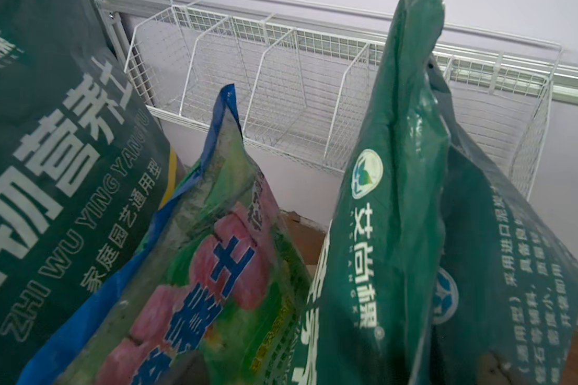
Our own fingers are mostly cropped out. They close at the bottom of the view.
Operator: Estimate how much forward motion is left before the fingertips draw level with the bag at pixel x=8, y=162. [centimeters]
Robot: 8.0 centimeters
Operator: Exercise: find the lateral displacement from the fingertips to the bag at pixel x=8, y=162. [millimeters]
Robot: 151 millimeters left
